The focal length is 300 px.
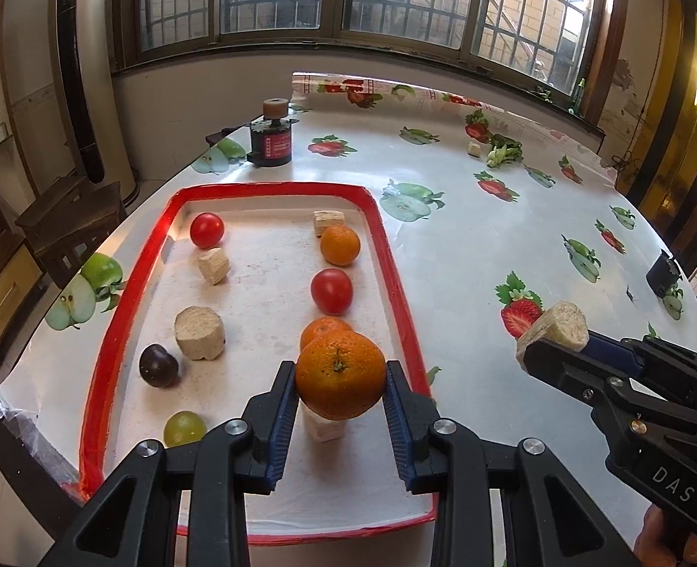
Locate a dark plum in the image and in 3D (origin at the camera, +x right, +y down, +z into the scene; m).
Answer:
(157, 364), at (-0.118, 0.050, 0.155)

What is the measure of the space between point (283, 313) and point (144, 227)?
0.604 feet

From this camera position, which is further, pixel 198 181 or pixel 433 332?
pixel 198 181

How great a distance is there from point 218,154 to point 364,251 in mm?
257

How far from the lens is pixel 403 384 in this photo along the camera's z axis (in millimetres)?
101

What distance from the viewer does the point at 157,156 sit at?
157.9 cm

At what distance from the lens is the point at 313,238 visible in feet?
0.927

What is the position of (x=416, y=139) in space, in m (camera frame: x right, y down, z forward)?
(0.128, -0.269, 0.511)

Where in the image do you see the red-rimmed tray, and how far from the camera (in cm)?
(388, 259), 24.1 cm

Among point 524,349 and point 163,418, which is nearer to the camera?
point 524,349

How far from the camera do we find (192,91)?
1.250 m

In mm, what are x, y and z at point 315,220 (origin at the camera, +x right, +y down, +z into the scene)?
(-30, -58, 271)

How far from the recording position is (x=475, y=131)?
57.2cm

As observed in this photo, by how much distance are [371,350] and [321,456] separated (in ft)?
0.300

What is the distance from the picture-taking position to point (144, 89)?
1.216 meters

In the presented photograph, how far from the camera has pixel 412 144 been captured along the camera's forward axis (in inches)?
19.33

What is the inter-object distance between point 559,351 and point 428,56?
1.438m

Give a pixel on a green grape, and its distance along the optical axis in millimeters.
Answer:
(184, 428), 132 millimeters

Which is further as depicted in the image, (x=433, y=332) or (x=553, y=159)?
(x=553, y=159)

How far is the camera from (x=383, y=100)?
56.7 centimetres
